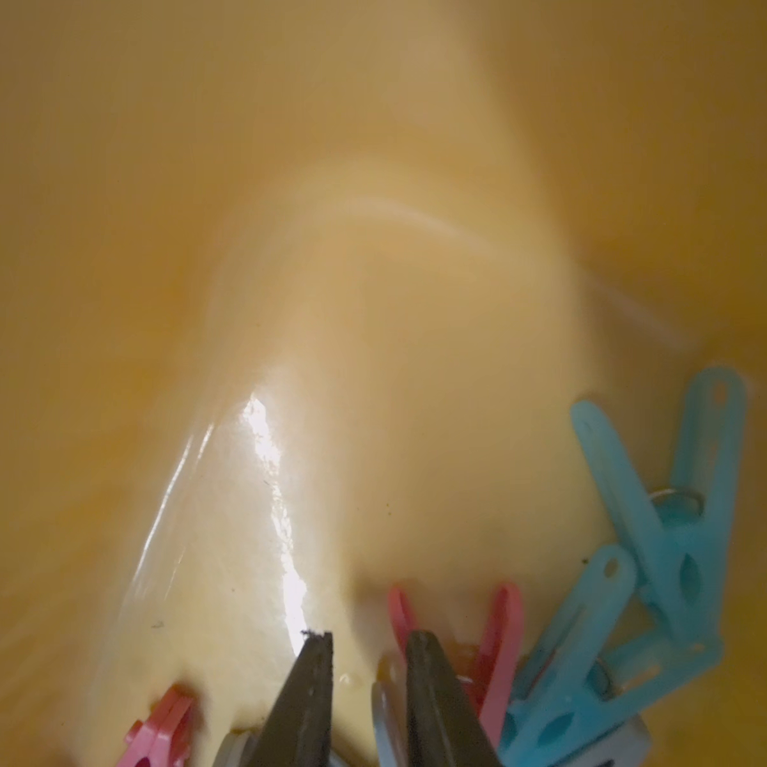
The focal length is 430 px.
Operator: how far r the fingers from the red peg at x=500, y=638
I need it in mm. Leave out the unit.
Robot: 32
